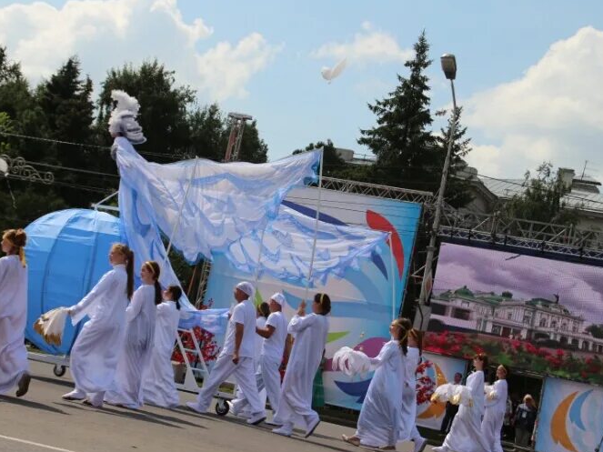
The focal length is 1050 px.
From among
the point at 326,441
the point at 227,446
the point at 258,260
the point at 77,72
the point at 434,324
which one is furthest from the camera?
the point at 77,72

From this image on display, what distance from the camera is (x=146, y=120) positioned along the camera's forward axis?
58.5 m

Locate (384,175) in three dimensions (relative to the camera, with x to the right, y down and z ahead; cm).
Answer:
(437, -264, 5557)

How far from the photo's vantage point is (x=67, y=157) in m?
55.7

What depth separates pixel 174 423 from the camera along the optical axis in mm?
12120

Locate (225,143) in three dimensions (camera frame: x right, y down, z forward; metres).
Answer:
(-4.80, -5.20, 65.88)

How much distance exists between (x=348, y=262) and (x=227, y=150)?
10243 mm

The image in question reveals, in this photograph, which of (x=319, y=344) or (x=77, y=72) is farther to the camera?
(x=77, y=72)

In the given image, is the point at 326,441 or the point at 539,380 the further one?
the point at 539,380

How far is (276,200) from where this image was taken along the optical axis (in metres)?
16.4

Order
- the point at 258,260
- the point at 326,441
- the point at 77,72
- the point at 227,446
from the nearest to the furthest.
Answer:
1. the point at 227,446
2. the point at 326,441
3. the point at 258,260
4. the point at 77,72

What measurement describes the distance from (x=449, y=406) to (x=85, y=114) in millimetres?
36798

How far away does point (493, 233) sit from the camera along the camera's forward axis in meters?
28.0

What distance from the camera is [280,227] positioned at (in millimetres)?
19231

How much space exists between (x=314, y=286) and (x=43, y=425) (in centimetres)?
1334

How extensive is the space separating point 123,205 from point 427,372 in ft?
44.0

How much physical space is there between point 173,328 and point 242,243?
119 inches

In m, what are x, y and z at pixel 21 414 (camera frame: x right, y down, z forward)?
(-2.57, 1.73, 9.62)

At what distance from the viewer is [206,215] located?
16.1 metres

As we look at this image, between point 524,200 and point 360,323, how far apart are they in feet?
101

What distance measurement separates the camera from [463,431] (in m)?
19.3

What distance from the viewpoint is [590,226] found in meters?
62.3

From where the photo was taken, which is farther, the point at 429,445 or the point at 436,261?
the point at 436,261
